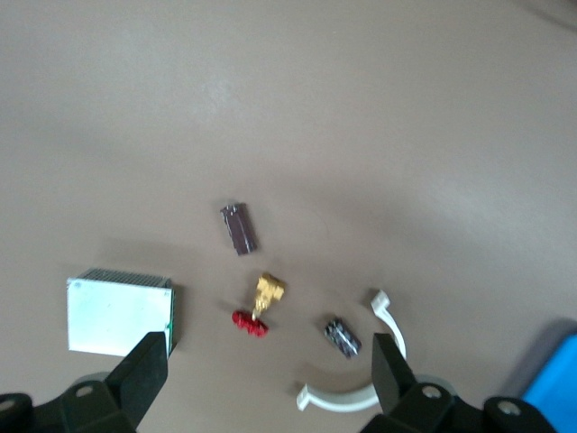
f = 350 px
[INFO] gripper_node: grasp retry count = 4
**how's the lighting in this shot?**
Soft and fairly even, with gentle shadows beside the objects.

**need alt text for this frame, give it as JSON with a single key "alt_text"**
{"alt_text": "Small parts scattered on a plain beige-grey surface, with dark gripper fingers at the bottom edge"}

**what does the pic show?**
A plain surface with two dark cylindrical parts, a brass fitting with a red handle, a boxy metal unit, a curved white piece and a bit of something blue, with dark gripper fingers at the bottom.

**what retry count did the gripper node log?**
4 retries

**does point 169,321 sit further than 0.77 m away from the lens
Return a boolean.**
false

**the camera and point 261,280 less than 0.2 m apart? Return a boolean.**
false

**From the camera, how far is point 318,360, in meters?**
0.493

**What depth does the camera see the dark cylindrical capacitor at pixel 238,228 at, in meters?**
0.430

